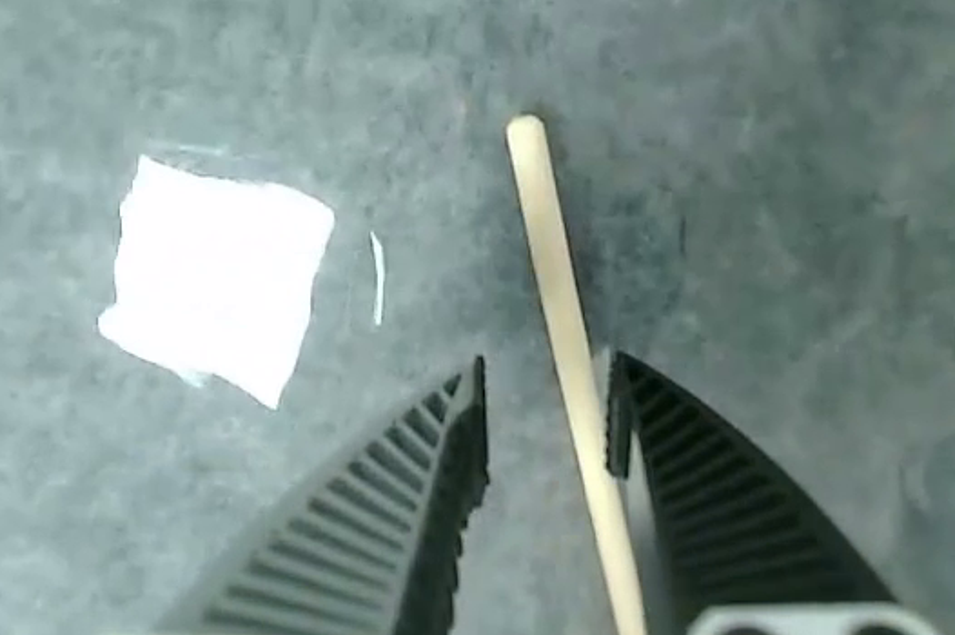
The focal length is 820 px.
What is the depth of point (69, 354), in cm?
13.5
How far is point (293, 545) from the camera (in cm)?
8.8
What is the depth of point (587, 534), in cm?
15.0
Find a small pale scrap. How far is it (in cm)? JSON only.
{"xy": [218, 256], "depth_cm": 13.2}
